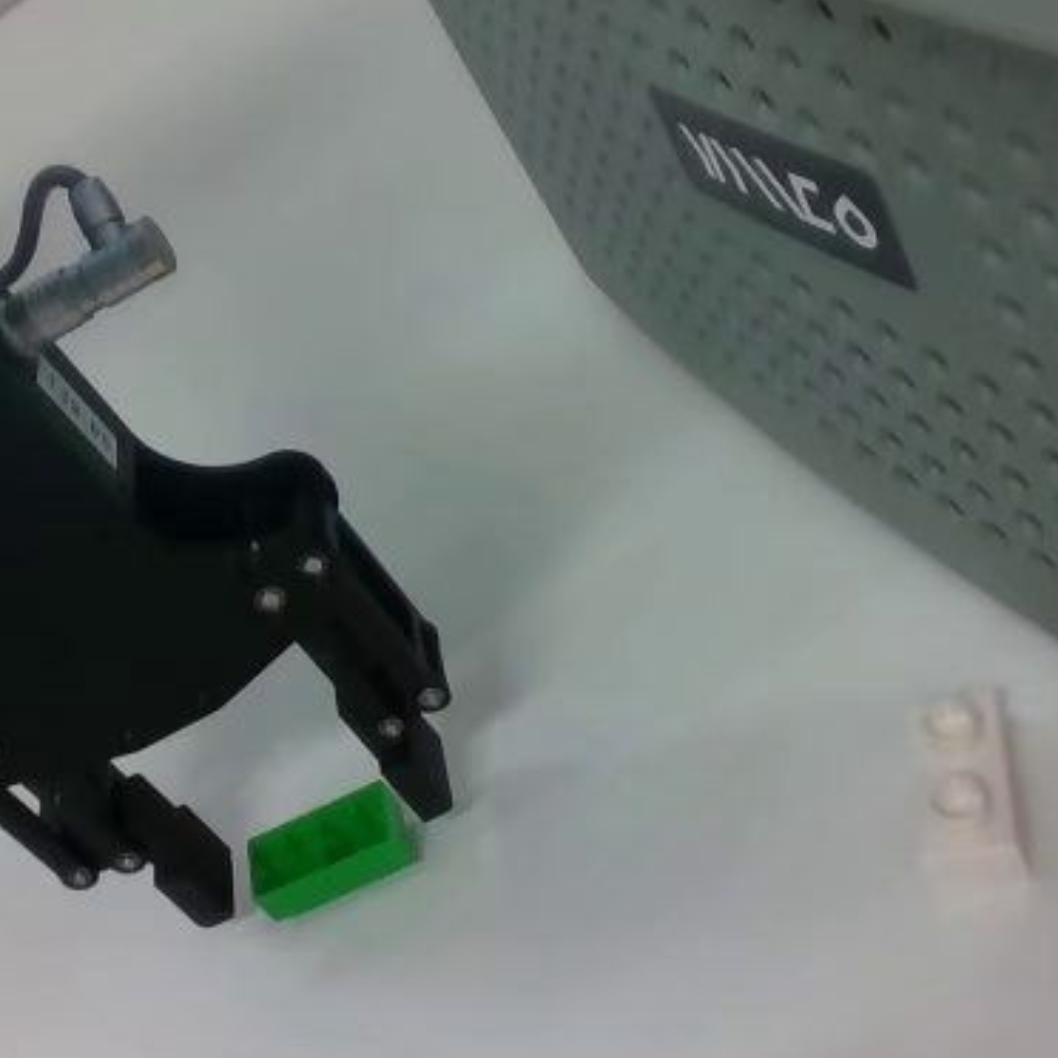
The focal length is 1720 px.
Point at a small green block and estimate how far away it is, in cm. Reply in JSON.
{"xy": [334, 851], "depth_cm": 34.7}
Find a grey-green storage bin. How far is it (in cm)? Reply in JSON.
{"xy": [971, 268], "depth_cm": 22.7}
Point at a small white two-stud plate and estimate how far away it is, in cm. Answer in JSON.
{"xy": [971, 794], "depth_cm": 28.9}
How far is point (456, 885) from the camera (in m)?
0.340
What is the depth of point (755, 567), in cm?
35.4
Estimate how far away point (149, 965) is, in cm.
36.5
